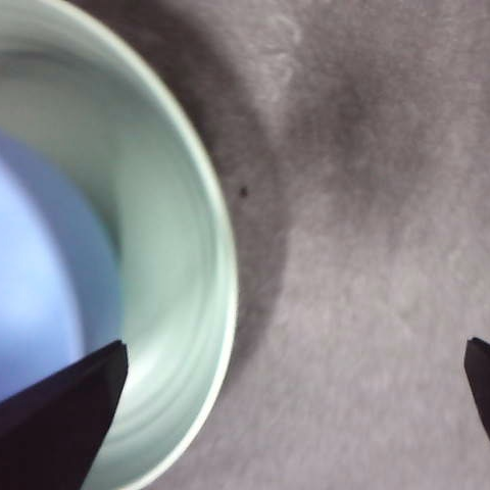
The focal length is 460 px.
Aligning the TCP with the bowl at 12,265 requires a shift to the left.
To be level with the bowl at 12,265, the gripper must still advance 2.6 in.
